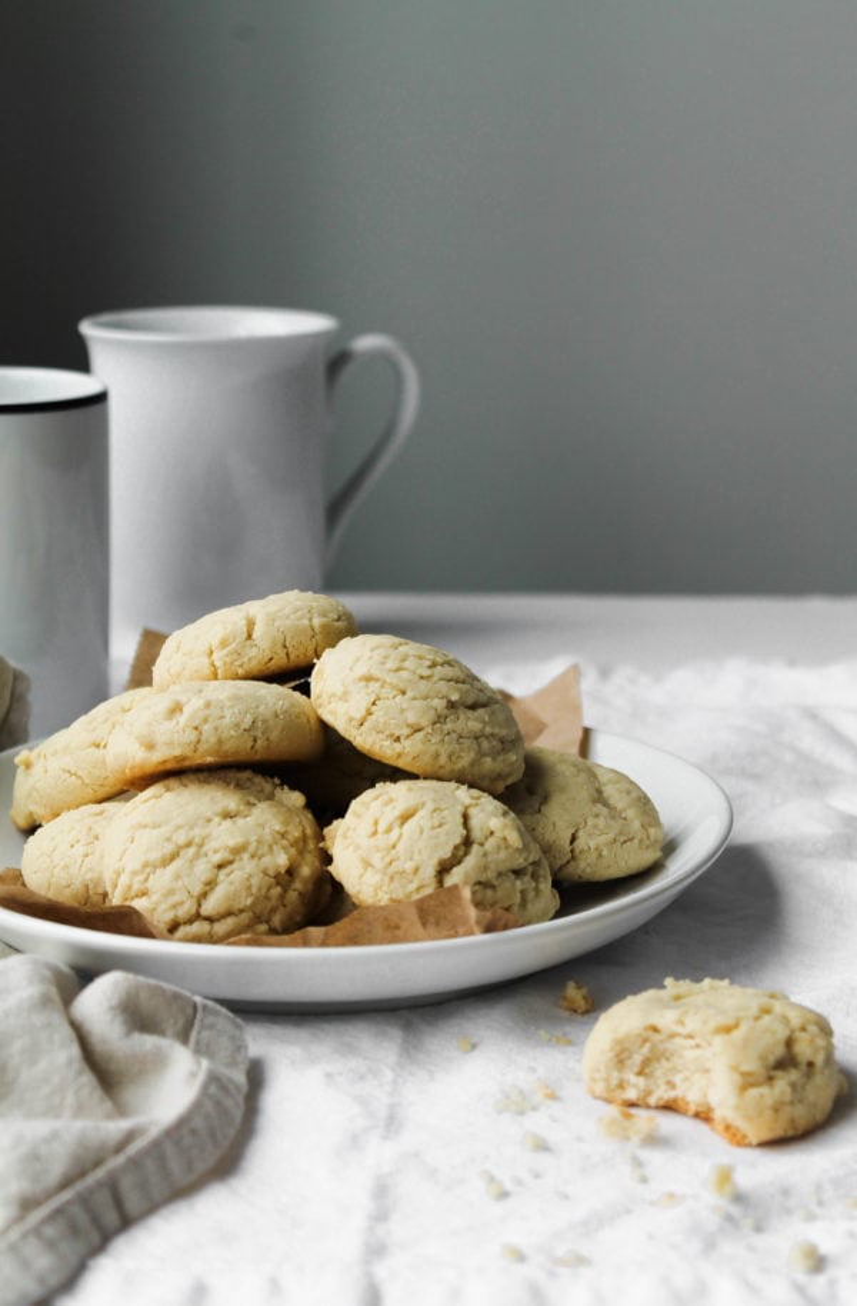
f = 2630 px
Measured across, the white ceramic mug at (226, 455) comes to 3.8in.
Relative to the camera, the mug handle sits at a depth of 36.0in.
The width across the mug handle works out to 1.2in.
Of the stack of cookies and the mug rim at (206, 325), the lower depth value goes to the stack of cookies.
Comparing the real dimensions of the shortbread cookie at (717, 1059) and the stack of cookies, the bigger is the stack of cookies.
In the depth comparison of the cracked top cookie at (162, 743) and the white ceramic mug at (226, 455), the closer one is the cracked top cookie.
